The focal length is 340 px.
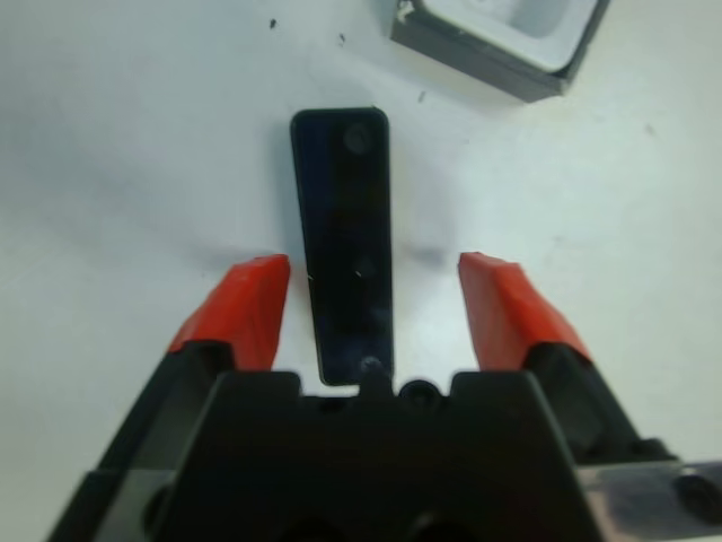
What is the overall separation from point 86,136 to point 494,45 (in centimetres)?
12.1

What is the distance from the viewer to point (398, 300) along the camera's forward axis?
5.02 inches

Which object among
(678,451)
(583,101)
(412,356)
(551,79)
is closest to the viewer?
(551,79)

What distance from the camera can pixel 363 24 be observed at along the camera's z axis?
96mm

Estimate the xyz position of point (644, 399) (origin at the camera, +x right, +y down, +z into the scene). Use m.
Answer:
(0.122, 0.048, 0.150)

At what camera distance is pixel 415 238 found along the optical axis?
11.9 cm

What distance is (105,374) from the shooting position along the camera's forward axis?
0.134 m

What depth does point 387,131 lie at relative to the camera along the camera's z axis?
9.7 cm

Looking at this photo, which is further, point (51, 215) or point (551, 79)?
point (51, 215)

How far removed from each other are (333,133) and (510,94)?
0.185 ft

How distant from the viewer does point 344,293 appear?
11.3cm

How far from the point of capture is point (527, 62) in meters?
0.084

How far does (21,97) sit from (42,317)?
7.5cm

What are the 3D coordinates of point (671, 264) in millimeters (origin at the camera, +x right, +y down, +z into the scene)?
(114, -11, 127)

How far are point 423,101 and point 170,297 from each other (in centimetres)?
11.0

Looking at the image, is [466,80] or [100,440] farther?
[100,440]

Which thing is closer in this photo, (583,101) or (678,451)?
(583,101)

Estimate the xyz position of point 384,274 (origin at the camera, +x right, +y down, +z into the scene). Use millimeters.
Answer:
(4, -6, 111)

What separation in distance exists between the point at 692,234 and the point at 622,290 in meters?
0.031

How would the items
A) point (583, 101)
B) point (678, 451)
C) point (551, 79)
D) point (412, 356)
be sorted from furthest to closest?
point (678, 451) > point (412, 356) > point (583, 101) > point (551, 79)

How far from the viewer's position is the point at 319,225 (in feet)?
0.343

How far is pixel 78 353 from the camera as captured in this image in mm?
130
